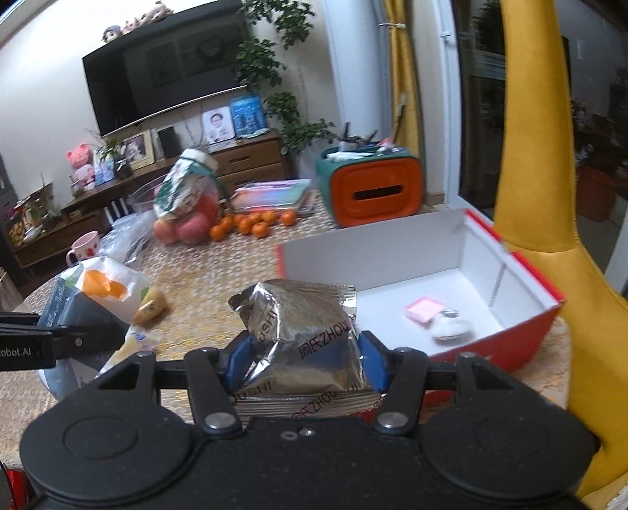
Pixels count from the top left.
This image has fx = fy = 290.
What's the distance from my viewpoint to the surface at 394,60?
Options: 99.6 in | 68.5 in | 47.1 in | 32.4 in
47.1 in
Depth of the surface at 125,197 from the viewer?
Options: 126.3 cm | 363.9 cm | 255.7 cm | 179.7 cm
179.7 cm
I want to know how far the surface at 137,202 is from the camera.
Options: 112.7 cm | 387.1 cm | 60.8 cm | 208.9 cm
60.8 cm
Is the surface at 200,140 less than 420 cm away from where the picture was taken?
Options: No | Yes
Yes
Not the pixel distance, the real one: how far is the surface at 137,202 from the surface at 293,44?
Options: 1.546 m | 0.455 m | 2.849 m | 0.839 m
1.546 m
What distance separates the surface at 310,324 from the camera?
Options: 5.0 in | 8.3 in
5.0 in
